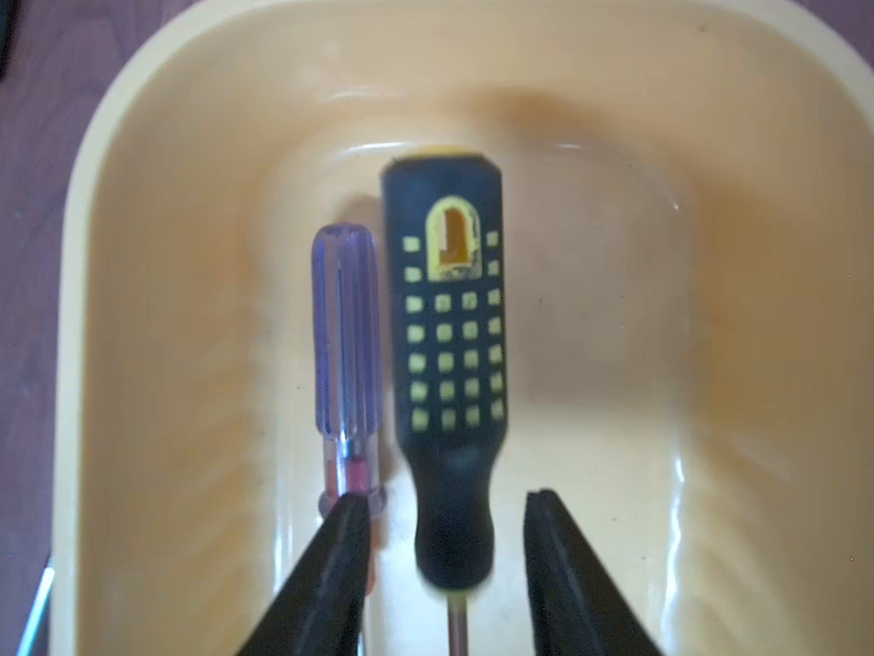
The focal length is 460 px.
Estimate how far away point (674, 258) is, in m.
0.14
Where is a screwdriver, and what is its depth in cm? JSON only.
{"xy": [443, 211], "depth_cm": 9.1}
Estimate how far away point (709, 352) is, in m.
0.13
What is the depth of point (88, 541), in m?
0.09
